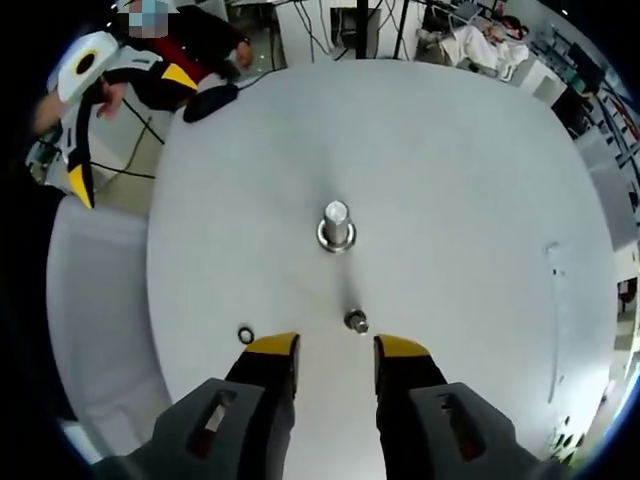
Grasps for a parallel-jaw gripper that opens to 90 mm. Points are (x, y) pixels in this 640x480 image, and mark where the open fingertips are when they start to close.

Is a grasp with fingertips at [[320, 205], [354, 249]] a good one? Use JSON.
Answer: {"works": true}

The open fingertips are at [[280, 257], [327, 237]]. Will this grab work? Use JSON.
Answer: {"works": false, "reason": "finger_hits_object"}

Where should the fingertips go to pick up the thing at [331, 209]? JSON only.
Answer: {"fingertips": [[312, 229], [359, 229]]}

